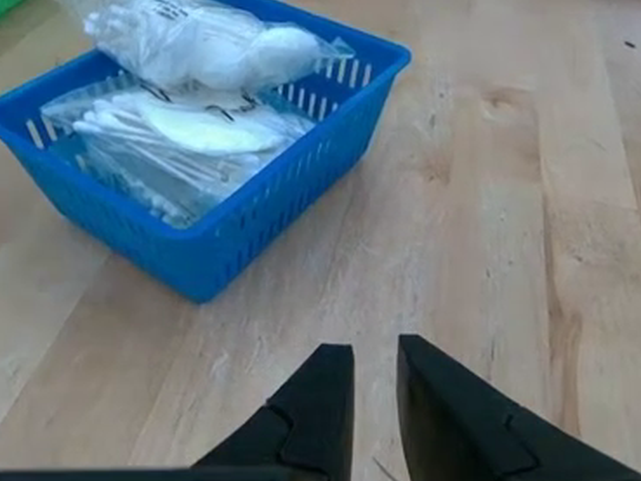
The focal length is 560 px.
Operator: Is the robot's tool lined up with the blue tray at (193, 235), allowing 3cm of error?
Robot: no
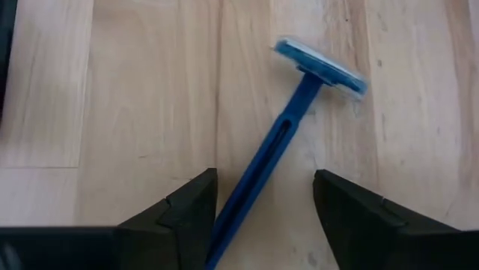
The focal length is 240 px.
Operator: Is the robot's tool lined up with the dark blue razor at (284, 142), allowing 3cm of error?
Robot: yes
